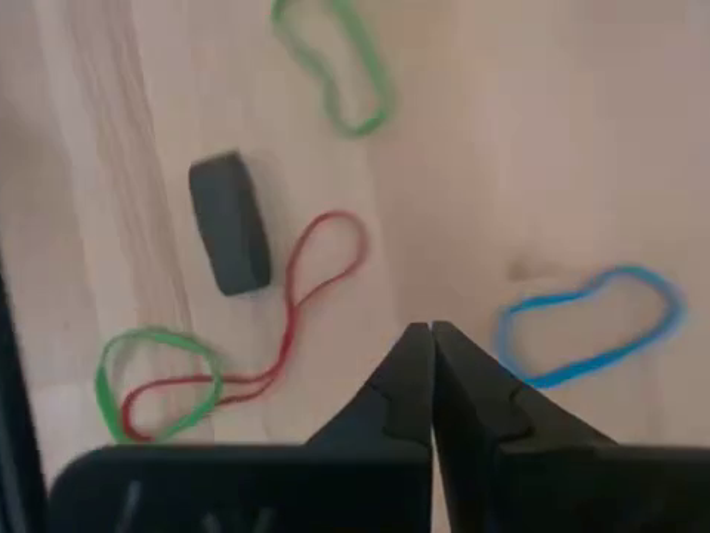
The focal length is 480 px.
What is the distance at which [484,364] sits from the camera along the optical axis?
0.255 feet

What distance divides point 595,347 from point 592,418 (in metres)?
0.028

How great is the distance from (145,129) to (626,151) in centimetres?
20.1

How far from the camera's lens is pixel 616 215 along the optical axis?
0.583 feet

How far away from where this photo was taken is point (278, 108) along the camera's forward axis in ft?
0.665

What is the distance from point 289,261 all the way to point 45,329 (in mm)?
125

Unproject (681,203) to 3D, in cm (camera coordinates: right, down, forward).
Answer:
(12.3, -2.4, 17.3)

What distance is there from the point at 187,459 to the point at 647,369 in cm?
19.2

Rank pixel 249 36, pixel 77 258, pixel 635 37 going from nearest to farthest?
1. pixel 635 37
2. pixel 249 36
3. pixel 77 258

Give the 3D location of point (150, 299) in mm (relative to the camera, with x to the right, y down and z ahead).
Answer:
(-92, 15, 218)

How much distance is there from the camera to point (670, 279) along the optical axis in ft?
0.573

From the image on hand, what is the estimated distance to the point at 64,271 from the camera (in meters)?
0.227

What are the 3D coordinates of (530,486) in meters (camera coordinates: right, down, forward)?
(0.018, 0.022, 0.047)

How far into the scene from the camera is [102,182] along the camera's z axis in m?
0.221

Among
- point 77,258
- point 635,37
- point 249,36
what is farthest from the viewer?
point 77,258

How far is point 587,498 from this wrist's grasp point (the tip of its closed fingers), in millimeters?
72

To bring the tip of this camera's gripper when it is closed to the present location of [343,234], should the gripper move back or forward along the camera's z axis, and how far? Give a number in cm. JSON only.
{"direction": "forward", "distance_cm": 9.1}

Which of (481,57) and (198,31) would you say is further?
(198,31)

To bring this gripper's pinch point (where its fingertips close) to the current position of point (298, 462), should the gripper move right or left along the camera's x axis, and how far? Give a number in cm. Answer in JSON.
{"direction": "left", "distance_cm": 2.0}

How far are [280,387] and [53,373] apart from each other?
112 millimetres

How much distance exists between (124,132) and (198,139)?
0.119ft

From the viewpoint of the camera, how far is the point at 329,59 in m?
0.197

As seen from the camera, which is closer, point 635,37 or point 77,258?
point 635,37

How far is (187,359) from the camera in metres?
0.216

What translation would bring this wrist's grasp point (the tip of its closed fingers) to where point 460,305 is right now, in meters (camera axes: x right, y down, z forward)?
(0.027, -0.002, 0.082)

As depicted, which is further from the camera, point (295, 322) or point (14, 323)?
point (14, 323)

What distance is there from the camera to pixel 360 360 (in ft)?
0.657
